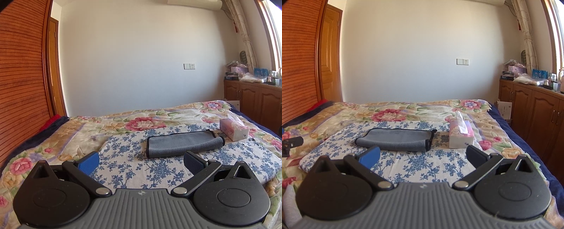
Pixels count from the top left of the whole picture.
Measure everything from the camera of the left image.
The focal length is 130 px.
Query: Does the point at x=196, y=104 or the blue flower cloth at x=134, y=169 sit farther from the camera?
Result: The point at x=196, y=104, it's more distant.
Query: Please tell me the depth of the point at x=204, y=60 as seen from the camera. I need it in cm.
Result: 144.6cm or so.
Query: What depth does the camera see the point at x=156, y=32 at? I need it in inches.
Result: I'd estimate 53.5in.
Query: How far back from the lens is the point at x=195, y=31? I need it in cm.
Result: The depth is 132.6cm.
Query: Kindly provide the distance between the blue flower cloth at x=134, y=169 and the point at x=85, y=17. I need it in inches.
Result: ~77.5in
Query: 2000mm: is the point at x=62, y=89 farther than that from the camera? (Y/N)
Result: N
